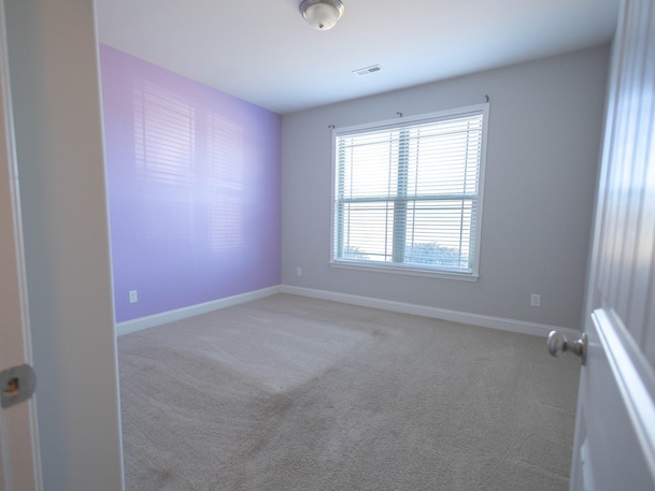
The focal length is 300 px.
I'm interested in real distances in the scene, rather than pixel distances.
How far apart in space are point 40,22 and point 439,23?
2604mm

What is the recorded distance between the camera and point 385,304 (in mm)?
3872

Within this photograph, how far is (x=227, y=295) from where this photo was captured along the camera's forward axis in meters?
3.93

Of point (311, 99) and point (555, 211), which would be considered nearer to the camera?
point (555, 211)

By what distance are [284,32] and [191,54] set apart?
3.22 feet

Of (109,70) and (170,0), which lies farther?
(109,70)

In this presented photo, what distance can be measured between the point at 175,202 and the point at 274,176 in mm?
1630

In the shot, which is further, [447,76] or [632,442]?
[447,76]

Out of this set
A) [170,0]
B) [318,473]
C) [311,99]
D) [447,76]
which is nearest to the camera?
[318,473]

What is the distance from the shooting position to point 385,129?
3.76m

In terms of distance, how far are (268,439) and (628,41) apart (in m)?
1.91

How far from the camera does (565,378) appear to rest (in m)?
2.23

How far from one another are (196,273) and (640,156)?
3740 mm

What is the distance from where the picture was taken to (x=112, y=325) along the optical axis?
2.21 ft

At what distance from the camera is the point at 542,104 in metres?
2.87

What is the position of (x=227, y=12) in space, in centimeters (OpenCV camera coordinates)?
(-75, -174, 221)

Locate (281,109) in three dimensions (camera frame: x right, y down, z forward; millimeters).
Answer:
(-669, -1965, 4283)

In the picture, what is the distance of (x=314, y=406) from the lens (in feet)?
6.04

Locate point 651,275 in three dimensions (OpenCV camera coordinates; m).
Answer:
(0.34, 0.03, 0.32)

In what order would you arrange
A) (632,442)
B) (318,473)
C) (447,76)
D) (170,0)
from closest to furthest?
(632,442)
(318,473)
(170,0)
(447,76)

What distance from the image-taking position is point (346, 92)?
369 centimetres

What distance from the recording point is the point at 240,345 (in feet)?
8.88

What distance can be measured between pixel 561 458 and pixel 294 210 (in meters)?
3.84
